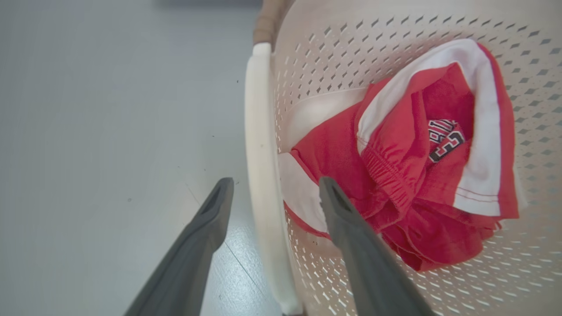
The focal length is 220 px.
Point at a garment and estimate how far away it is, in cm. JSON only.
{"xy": [414, 149], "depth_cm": 16.4}
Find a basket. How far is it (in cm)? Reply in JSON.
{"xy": [340, 45], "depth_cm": 17.2}
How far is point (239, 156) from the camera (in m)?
0.261
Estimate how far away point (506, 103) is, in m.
0.170
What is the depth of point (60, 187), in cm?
24.8
